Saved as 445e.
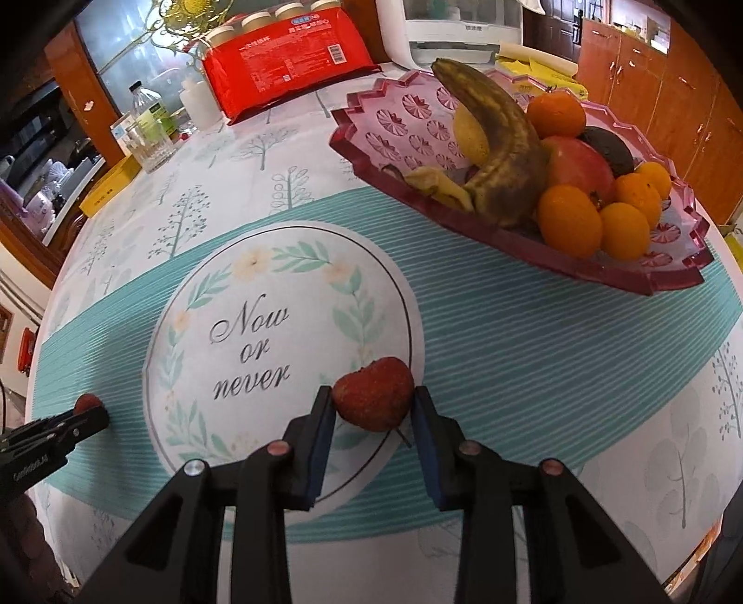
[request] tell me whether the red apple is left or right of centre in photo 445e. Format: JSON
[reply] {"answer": "right"}
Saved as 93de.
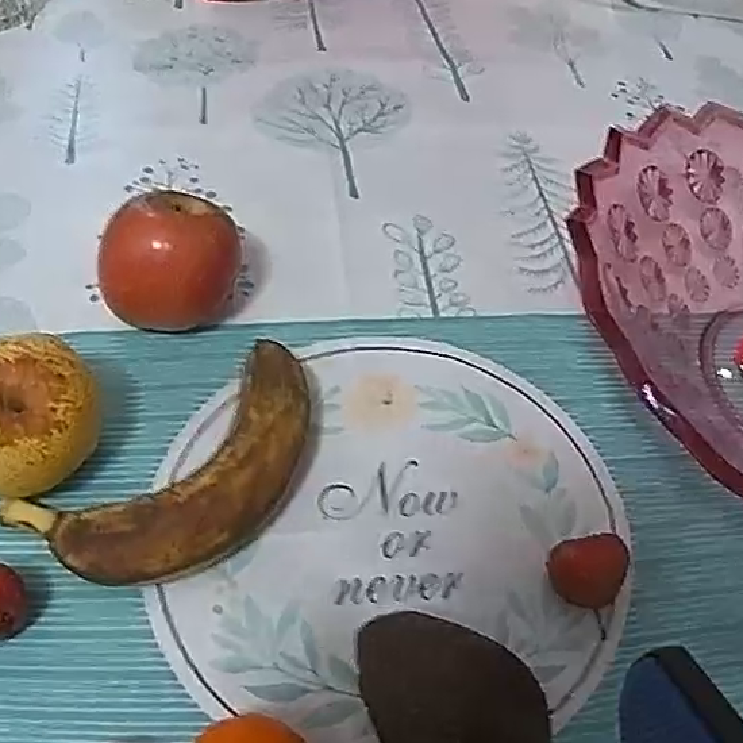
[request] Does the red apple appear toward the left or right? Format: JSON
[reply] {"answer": "left"}
